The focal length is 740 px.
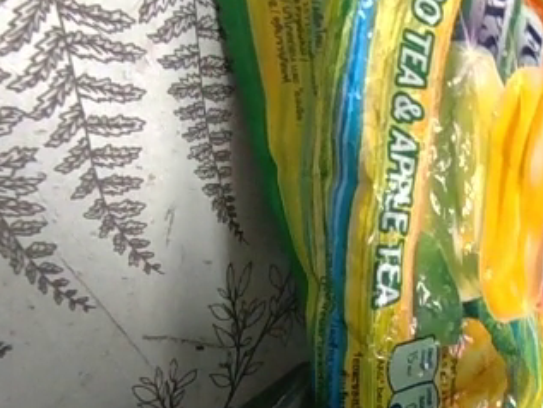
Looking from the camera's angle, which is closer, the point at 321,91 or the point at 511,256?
the point at 321,91

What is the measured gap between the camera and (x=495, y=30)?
13.6 centimetres

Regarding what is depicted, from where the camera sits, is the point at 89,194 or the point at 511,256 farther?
the point at 511,256

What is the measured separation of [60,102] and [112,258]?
23 mm

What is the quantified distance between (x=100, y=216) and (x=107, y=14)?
2.9cm

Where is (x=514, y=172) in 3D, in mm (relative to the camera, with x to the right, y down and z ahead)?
(48, -7, 142)

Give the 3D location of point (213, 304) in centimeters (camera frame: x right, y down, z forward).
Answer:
(-0.9, 1.8, 13.3)

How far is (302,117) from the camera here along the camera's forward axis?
0.124m

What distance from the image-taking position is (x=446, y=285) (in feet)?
0.426

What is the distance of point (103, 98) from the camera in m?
0.116

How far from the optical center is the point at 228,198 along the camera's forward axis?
133 millimetres

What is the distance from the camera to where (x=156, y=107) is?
0.123 metres

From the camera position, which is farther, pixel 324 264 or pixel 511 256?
pixel 511 256

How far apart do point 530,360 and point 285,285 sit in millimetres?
53

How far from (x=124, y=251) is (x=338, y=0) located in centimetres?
5.0

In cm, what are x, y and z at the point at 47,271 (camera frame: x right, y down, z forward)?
(-3.0, 1.0, 11.3)

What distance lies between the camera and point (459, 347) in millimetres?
132

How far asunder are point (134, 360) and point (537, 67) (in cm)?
9.4

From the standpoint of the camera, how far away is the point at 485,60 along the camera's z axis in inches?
5.28

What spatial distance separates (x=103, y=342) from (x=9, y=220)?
0.023 meters

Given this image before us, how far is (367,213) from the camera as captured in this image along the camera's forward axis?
11.8 cm
